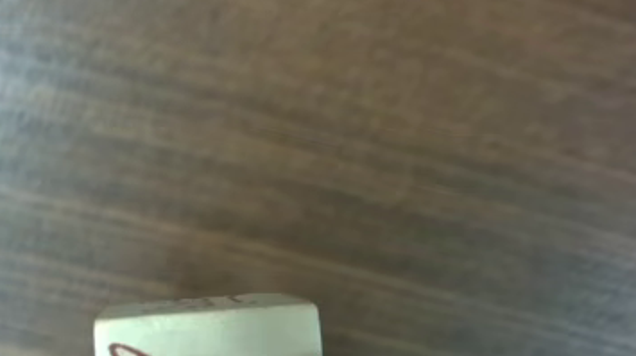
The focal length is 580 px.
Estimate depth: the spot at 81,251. 114 millimeters.
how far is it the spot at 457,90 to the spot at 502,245 35 millimeters.
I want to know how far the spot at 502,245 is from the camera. 132 millimeters.
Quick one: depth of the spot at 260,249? 121 millimeters.
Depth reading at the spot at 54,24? 115 millimeters.
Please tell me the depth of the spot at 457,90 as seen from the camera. 132 millimeters.
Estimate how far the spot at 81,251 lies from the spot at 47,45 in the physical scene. 43 millimeters.
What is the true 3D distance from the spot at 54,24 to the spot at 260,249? 63 millimeters.
